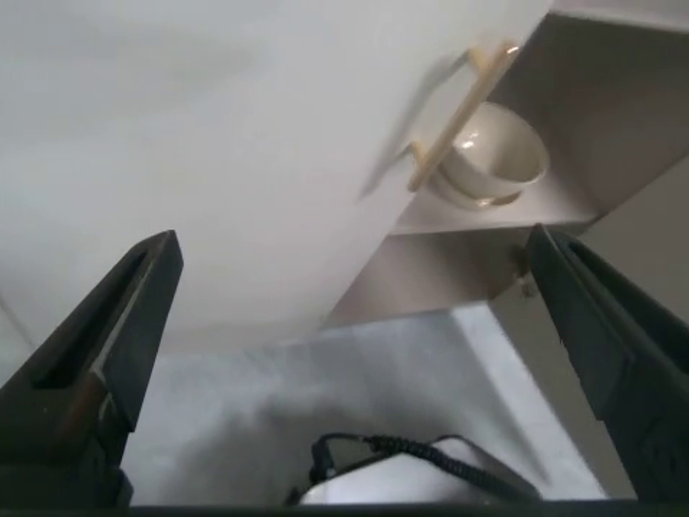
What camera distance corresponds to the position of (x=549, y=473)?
38.41 inches

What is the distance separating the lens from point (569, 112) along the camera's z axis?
0.783 m

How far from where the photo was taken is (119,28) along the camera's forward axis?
227mm

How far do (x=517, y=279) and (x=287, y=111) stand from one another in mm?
710

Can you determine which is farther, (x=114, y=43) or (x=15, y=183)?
(x=15, y=183)

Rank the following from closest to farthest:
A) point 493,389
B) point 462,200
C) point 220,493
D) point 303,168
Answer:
point 303,168, point 462,200, point 220,493, point 493,389

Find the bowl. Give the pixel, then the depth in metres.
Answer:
(493,151), 0.698 metres

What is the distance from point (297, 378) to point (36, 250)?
60.2 cm

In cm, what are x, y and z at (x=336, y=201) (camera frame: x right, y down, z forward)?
(-0.9, -5.2, 43.1)

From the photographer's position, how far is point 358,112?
0.334 metres

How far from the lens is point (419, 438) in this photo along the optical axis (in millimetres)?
915

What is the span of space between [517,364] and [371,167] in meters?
0.836

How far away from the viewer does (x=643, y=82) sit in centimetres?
66.5

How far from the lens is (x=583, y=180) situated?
767 mm

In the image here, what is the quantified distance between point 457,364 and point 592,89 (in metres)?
0.585

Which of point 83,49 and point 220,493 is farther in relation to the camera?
point 220,493

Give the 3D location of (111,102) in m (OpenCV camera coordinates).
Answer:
(-0.135, -0.090, 0.263)

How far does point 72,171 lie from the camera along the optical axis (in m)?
0.300
